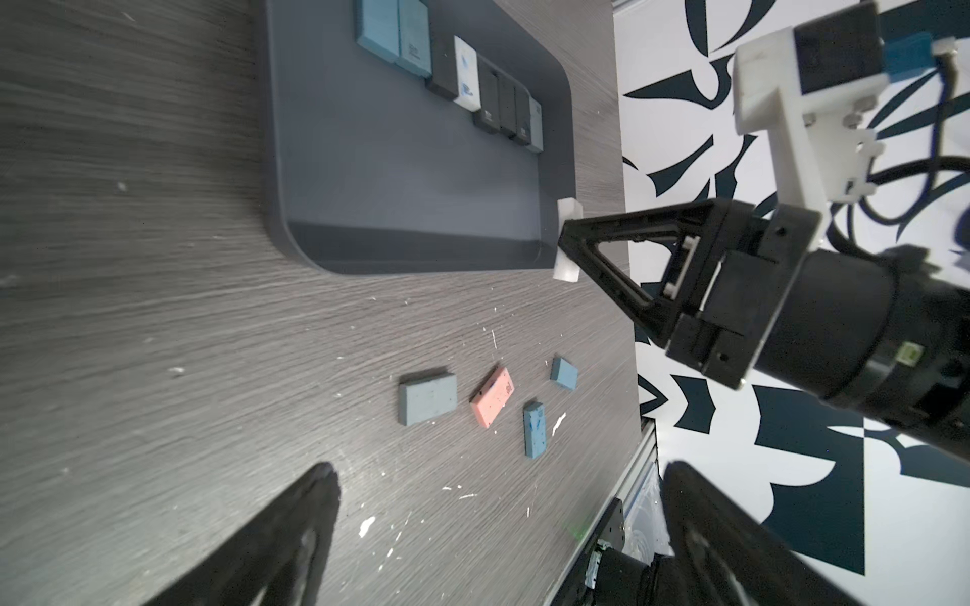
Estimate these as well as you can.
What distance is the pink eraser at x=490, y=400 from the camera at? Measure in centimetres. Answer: 28.4 cm
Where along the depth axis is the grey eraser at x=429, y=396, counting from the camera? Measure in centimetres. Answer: 23.3 cm
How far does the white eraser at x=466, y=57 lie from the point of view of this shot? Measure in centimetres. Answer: 26.4 cm
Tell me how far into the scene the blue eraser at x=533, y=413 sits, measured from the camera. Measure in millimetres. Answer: 335 mm
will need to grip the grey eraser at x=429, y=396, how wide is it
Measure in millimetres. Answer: 27 mm
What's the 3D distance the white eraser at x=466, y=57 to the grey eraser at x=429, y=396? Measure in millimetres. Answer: 242 mm
